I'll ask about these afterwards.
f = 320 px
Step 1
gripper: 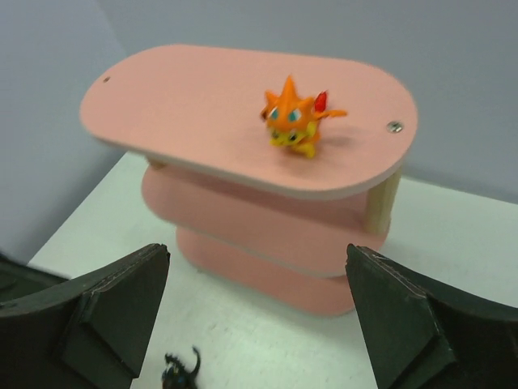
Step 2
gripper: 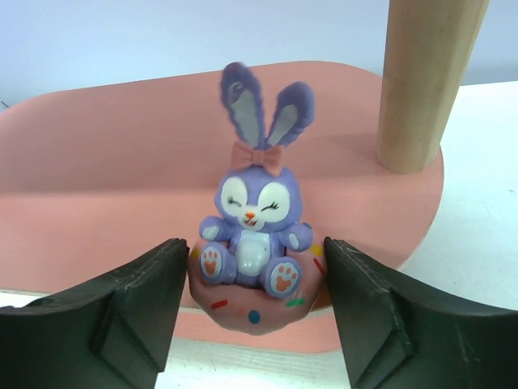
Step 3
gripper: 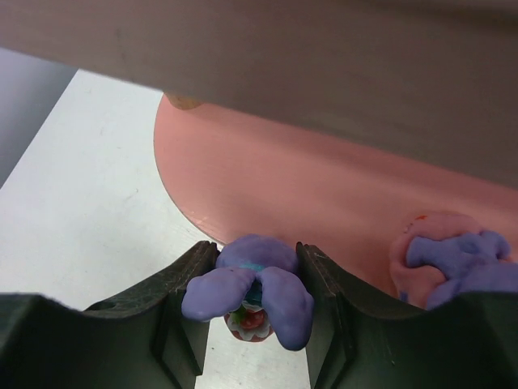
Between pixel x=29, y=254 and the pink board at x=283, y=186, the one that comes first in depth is the pink board at x=283, y=186.
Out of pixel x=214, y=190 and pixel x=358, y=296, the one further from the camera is pixel x=214, y=190.
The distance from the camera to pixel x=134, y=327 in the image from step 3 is 6.1 centimetres.
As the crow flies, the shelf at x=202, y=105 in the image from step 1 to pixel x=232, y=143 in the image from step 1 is 7.3 centimetres.
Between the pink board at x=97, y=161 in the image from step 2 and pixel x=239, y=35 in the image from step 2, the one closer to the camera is the pink board at x=97, y=161 in the image from step 2.
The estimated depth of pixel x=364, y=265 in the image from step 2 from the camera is 10.6 centimetres.
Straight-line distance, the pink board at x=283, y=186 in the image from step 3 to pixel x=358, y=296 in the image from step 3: 10.7 centimetres.
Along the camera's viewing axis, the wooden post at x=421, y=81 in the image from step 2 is 12.3 centimetres out.
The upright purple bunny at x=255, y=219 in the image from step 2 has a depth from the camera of 12.4 centimetres.
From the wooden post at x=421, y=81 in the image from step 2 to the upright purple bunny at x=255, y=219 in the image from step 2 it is 8.4 centimetres.
